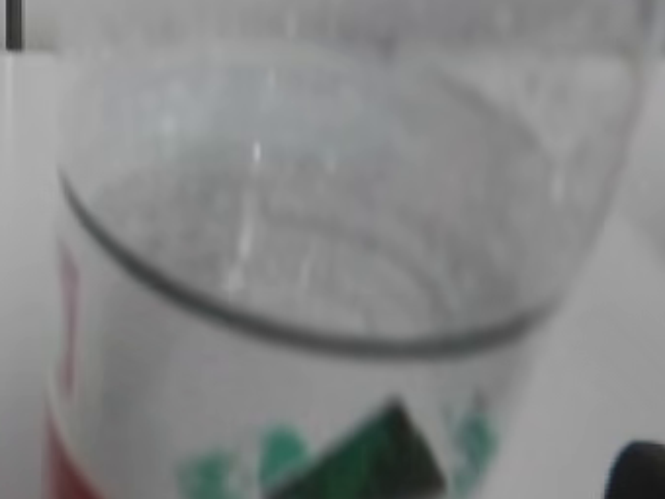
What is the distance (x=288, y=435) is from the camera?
97 mm

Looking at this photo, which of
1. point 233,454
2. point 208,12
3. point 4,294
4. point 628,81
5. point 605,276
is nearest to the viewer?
point 233,454

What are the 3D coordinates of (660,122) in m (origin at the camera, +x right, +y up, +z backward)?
(0.149, 0.059, -0.462)

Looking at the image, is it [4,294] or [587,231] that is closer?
[4,294]

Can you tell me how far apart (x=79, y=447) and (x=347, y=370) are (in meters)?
0.039

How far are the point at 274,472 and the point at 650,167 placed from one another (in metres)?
0.354

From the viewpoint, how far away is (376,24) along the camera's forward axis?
1.484 ft

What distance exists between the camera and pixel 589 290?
0.334m

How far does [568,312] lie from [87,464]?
233 mm

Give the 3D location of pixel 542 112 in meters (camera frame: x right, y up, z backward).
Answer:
(0.095, 0.062, -0.450)

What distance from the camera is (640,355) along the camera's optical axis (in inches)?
12.19

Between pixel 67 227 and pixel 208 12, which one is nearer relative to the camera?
pixel 67 227

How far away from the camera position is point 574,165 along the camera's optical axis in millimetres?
410

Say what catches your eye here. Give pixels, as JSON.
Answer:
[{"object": "Nongfu Spring mineral water bottle", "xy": [327, 372]}]

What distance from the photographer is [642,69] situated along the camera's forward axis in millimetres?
519

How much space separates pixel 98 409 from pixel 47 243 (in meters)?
0.200

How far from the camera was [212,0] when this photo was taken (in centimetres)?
41.0

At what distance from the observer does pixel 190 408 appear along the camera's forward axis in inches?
3.85
